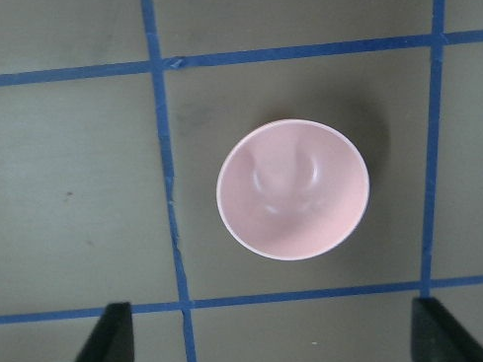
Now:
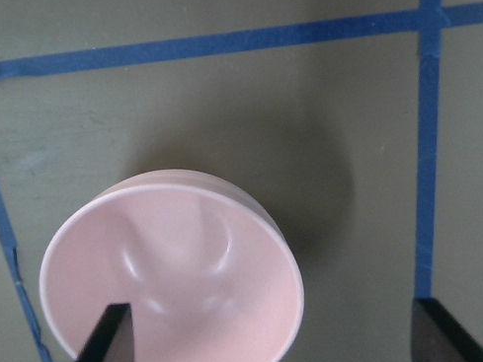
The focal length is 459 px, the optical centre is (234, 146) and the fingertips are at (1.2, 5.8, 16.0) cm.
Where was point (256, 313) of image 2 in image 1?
[329, 212]
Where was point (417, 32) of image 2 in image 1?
[430, 46]
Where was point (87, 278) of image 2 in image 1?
[234, 187]
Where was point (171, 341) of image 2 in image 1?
[281, 230]
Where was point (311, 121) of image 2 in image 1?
[365, 98]
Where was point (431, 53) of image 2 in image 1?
[437, 59]
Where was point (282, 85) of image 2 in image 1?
[351, 75]
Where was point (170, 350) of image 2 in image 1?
[281, 235]
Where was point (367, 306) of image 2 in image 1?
[394, 220]
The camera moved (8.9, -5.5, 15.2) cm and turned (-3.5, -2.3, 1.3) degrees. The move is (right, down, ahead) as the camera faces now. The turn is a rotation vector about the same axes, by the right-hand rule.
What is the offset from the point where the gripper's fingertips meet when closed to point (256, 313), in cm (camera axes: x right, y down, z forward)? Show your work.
In image 1: (329, 212)
Lens distortion: small
With the camera's turn undone = (329, 212) rotated by (3.5, 2.3, -1.3) degrees = (349, 182)
Shift in y = 182 - 313 = -131 px
Pixels from centre = 182 - 146 = 36 px
Depth = (focal length * move down - pixels from centre * move ahead) / shift = (459 * (-5.5) - 36 * 15.2) / (-131) = (-2524.5 - 547.2) / (-131) = -3071.7 / (-131) = 23.4 cm
Right of the camera = (x - centre x) * depth / focal length = (256 - 234) * 23.4 / 459 = 1.1 cm
Down from the camera = (y - centre y) * depth / focal length = (313 - 146) * 23.4 / 459 = 8.5 cm
From the fingertips = (right, down, depth) - fingertips = (1.1, 8.5, 23.4) - (1.2, 5.8, 16.0) = (-0.1, 2.7, 7.4) cm
Between the fingers? no
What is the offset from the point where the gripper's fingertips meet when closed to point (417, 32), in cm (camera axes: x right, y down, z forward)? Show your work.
In image 1: (430, 46)
Lens distortion: small
With the camera's turn undone = (430, 46) rotated by (3.5, 2.3, -1.3) degrees = (453, 9)
Shift in x = 453 - 417 = 36 px
Pixels from centre = 453 - 234 = 219 px
Depth = (focal length * move right - pixels from centre * move ahead) / shift = (459 * 8.9 - 219 * 15.2) / 36 = (4085.1 - 3328.8) / 36 = 756.3 / 36 = 21.0 cm
Right of the camera = (x - centre x) * depth / focal length = (417 - 234) * 21.0 / 459 = 8.4 cm
Down from the camera = (y - centre y) * depth / focal length = (32 - 146) * 21.0 / 459 = -5.2 cm
From the fingertips = (right, down, depth) - fingertips = (8.4, -5.2, 21.0) - (1.2, 5.8, 16.0) = (7.2, -11.0, 5.0) cm
Between the fingers? no
